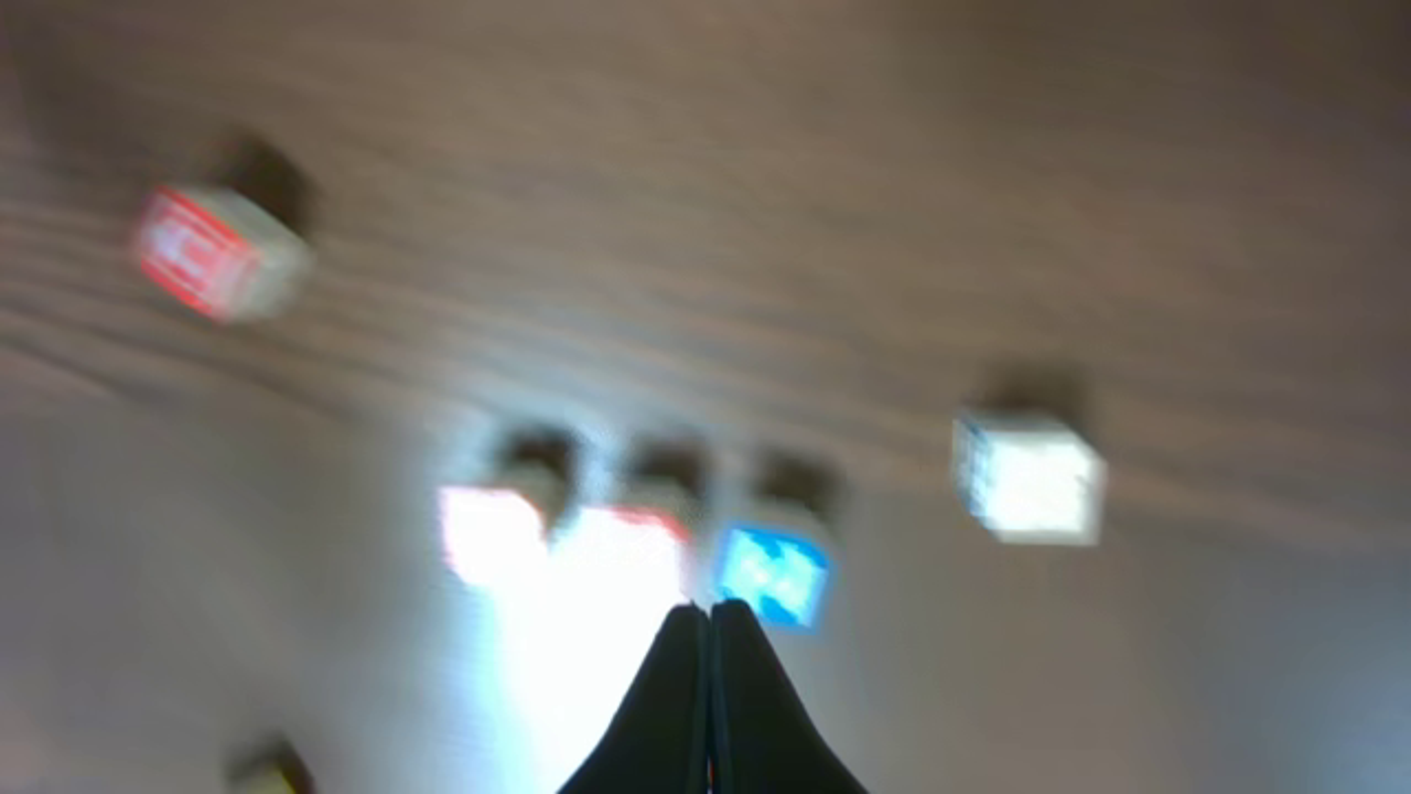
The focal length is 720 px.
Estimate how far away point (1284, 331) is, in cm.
23.3
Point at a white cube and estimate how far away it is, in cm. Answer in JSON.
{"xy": [1030, 473], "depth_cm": 22.0}
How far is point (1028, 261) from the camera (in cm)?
23.5
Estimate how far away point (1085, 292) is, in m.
0.236
